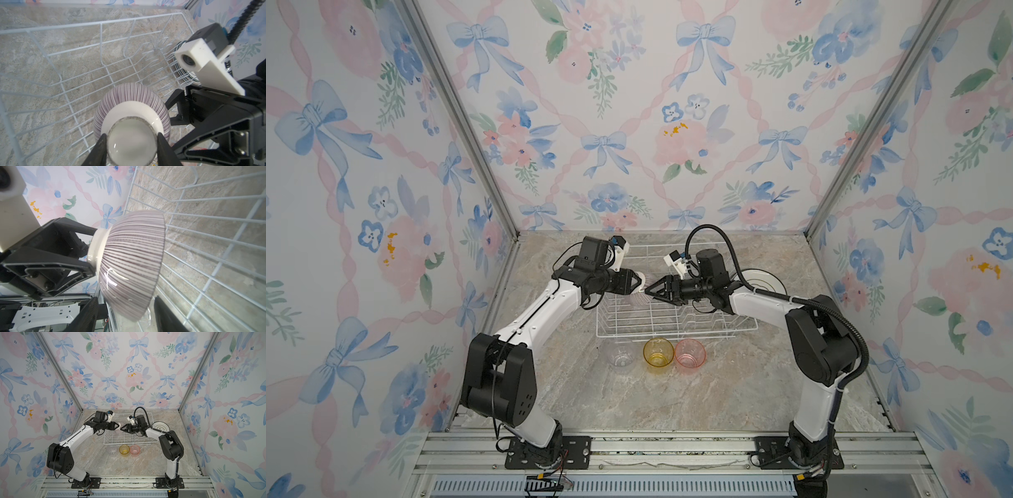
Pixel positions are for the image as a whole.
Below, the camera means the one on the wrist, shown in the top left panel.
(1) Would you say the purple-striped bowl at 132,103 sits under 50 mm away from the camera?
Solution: no
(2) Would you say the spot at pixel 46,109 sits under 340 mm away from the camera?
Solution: yes
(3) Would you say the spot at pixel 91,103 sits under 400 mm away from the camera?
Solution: yes
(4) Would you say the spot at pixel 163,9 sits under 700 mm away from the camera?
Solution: yes
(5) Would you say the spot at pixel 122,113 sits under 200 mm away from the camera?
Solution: yes
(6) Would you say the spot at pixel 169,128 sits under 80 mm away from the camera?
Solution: no
